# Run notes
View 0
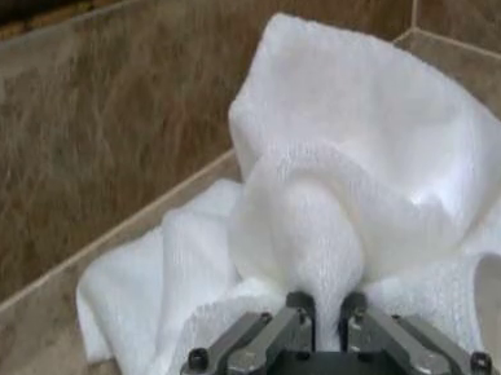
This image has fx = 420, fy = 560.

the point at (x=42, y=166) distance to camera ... 0.272 m
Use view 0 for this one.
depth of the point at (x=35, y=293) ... 0.290 m
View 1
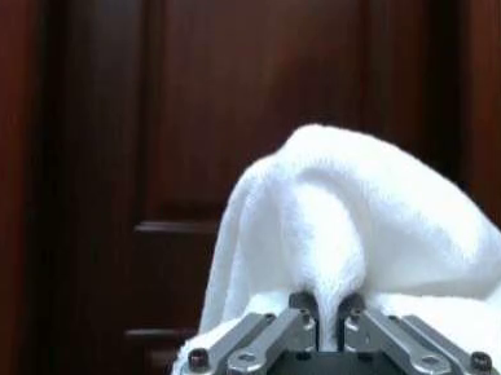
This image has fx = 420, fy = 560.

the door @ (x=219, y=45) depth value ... 0.758 m
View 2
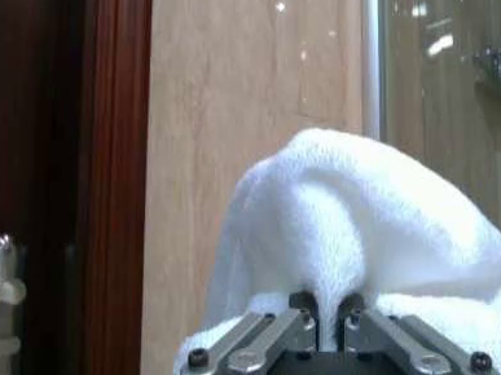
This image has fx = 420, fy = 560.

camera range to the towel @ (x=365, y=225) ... 0.195 m
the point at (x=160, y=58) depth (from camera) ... 0.588 m
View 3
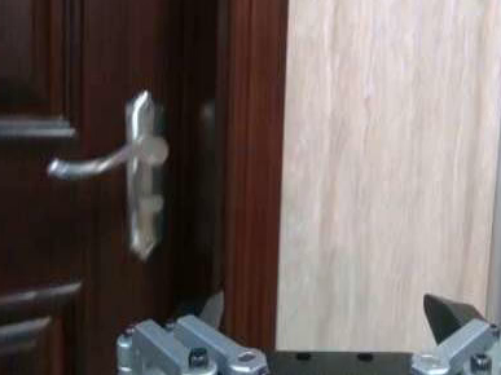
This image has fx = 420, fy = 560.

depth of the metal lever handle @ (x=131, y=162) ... 0.506 m
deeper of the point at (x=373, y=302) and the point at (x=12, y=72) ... The point at (x=373, y=302)
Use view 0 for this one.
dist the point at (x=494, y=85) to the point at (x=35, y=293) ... 0.430 m
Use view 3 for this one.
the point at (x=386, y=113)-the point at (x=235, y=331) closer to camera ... The point at (x=235, y=331)
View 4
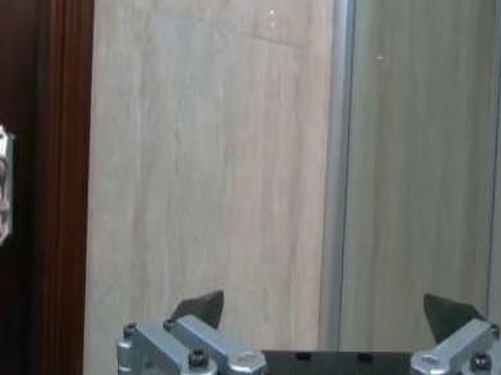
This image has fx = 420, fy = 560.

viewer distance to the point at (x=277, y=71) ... 0.871 m
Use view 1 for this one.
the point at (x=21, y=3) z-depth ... 0.616 m
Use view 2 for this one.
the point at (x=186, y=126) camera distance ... 0.609 m
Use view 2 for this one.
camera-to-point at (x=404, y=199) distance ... 0.194 m
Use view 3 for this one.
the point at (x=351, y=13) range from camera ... 0.526 m
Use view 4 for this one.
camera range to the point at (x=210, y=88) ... 0.808 m
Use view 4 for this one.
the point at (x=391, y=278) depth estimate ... 0.809 m
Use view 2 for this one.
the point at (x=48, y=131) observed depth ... 0.580 m
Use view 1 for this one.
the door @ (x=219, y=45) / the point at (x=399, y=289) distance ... 0.617 m
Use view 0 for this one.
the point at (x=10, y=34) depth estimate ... 0.243 m
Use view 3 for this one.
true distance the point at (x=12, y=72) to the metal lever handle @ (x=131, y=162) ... 0.132 m
